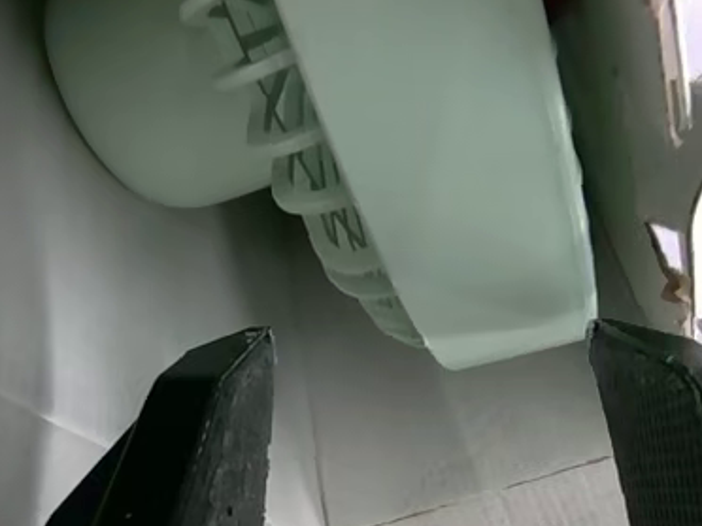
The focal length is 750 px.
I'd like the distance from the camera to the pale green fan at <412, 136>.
8.0 cm
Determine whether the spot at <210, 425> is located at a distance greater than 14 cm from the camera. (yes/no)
No
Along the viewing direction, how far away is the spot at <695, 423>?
6.9 cm
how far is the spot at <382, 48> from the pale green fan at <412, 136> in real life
1.0 cm
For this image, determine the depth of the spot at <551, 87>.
7.6 cm
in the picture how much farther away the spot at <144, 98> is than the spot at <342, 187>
3.3 cm
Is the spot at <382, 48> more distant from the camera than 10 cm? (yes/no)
No
